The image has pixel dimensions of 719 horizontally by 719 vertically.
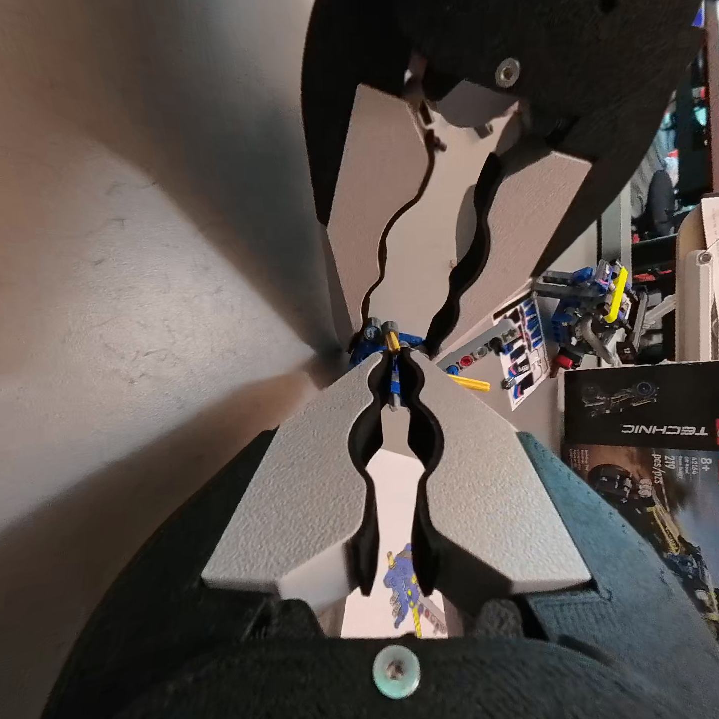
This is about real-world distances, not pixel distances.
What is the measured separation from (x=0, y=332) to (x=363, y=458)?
9.8 cm

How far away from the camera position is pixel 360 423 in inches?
3.86

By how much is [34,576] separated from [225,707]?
9.7 cm

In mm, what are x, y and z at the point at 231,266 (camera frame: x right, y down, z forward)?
(-46, -33, 157)

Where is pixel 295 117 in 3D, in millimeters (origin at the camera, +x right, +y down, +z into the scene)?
(-25, -101, 183)

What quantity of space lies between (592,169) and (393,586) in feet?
0.585

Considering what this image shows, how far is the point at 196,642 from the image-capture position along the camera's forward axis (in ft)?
0.181

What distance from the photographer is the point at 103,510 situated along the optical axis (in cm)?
12.2

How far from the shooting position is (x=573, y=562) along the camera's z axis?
0.199 ft

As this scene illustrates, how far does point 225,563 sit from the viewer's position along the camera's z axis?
6.6 centimetres

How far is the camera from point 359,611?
0.159 meters

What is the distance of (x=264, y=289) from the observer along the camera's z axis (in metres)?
0.165

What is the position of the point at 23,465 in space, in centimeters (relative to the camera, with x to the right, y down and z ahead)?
(-8.6, 2.9, 11.2)

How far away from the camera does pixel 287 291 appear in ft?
0.564

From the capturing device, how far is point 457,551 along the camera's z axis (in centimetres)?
6.4

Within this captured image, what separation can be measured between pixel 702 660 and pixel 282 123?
8.03 inches

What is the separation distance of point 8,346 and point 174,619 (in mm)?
93

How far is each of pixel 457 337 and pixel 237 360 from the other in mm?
86
